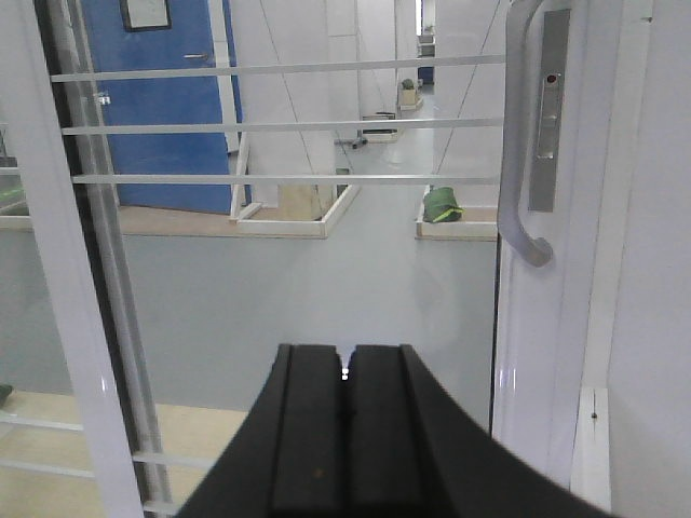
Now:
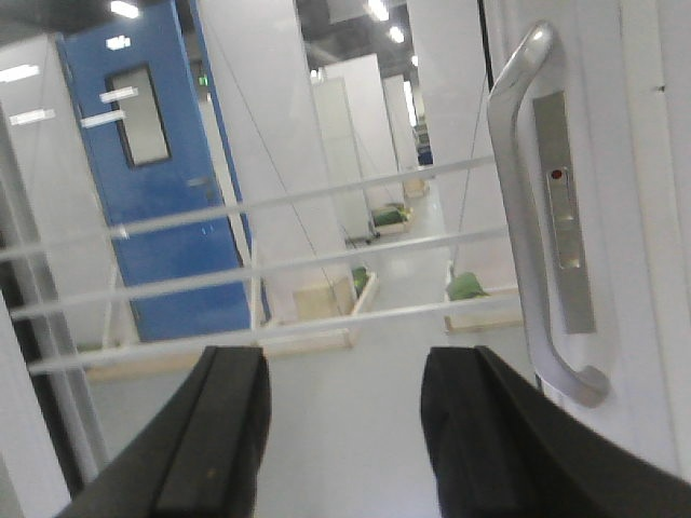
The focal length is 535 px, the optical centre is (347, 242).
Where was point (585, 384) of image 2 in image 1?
[536, 248]
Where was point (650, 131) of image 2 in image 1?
[632, 54]
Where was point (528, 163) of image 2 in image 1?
[530, 65]
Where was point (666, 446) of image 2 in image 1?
[585, 307]
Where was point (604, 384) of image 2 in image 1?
[549, 253]
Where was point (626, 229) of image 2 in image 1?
[595, 133]
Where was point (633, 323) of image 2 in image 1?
[582, 209]
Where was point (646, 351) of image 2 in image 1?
[587, 232]
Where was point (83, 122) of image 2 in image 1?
out of view
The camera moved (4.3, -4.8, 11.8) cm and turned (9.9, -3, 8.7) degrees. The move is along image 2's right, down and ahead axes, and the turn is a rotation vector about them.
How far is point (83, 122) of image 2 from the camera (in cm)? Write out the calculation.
In image 1: out of view, so can't triangulate
Estimated depth ~ 63.8 cm
